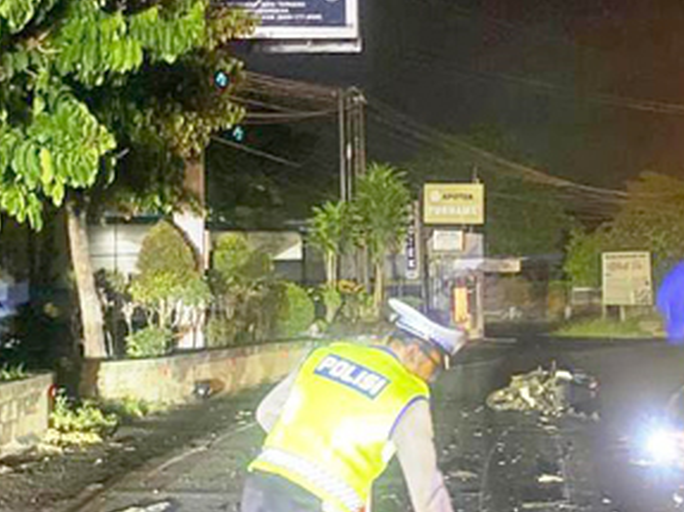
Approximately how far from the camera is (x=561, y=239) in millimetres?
75847

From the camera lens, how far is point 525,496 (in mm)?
11725

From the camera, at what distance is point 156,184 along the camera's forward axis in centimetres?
1876

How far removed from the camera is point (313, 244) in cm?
4938

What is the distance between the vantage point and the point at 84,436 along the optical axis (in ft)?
53.7

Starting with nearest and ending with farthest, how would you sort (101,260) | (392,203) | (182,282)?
(182,282)
(101,260)
(392,203)

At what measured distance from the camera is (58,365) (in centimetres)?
2089

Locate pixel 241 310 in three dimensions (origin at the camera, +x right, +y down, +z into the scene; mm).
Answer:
(-1780, 978, 28363)

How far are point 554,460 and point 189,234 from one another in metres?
14.7

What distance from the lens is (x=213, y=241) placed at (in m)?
33.7

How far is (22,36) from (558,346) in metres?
25.8

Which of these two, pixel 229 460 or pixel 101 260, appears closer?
pixel 229 460

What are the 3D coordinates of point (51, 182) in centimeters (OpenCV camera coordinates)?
(-242, -62, 1331)

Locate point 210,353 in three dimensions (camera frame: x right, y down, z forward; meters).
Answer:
(-1.86, 1.39, 22.68)

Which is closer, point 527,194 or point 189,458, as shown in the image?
point 189,458

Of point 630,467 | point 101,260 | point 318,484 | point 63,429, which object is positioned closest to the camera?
point 318,484

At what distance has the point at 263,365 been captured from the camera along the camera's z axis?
25482 mm

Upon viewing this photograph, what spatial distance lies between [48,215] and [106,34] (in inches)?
475

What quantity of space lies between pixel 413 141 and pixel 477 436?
59.2m

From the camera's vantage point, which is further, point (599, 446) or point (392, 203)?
point (392, 203)

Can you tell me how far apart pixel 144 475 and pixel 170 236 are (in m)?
12.0

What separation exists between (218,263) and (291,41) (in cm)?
1029

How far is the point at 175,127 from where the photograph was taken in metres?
18.0
